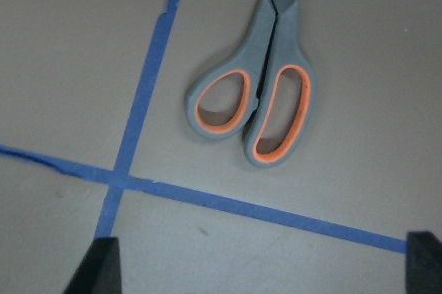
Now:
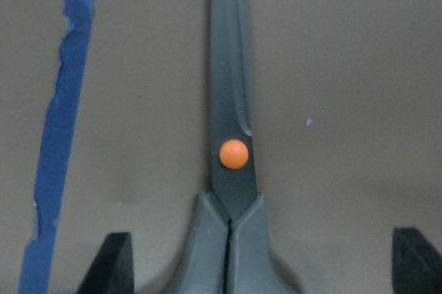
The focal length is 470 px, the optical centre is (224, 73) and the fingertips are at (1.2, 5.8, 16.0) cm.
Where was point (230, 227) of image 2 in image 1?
[277, 17]
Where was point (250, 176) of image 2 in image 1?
out of view
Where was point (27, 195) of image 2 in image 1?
out of view
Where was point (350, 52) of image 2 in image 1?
out of view
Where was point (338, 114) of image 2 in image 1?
out of view
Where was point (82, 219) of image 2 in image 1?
[192, 4]
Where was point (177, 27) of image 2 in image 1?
out of view
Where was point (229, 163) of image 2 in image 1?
out of view
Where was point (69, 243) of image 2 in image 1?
[182, 18]
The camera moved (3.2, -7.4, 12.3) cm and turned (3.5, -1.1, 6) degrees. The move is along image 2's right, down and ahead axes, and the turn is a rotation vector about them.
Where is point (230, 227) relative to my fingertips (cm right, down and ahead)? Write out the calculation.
Same point in image 1: (277, 17)
Lens distortion: small
Corrected for the turn = (277, 17) rotated by (-3.5, 1.1, -6) degrees = (281, 40)
Parallax in y = 40 - 227 = -187 px
Pixels from centre = 40 - 73 = -33 px
Depth = (focal length * move down - pixels from centre * move ahead) / parallax = (470 * (-7.4) - (-33) * 12.3) / (-187) = (-3478 - (-405.9)) / (-187) = -3072.1 / (-187) = 16.4 cm
Right of the camera = (x - centre x) * depth / focal length = (230 - 224) * 16.4 / 470 = 0.2 cm
Down from the camera = (y - centre y) * depth / focal length = (227 - 73) * 16.4 / 470 = 5.4 cm
Offset = (right, down, depth) - fingertips = (0.2, 5.4, 16.4) - (1.2, 5.8, 16.0) = (-1.0, -0.4, 0.4) cm
Between the fingers? yes
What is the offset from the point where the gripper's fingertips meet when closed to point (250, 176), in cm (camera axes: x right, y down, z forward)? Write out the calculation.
Same point in image 1: out of view, so can't triangulate
Depth: about 16.1 cm
Right of the camera = (x - centre x) * depth / focal length = (250 - 224) * 16.1 / 470 = 0.9 cm
Down from the camera = (y - centre y) * depth / focal length = (176 - 73) * 16.1 / 470 = 3.5 cm
Offset = (right, down, depth) - fingertips = (0.9, 3.5, 16.1) - (1.2, 5.8, 16.0) = (-0.3, -2.3, 0.1) cm
Between the fingers? no
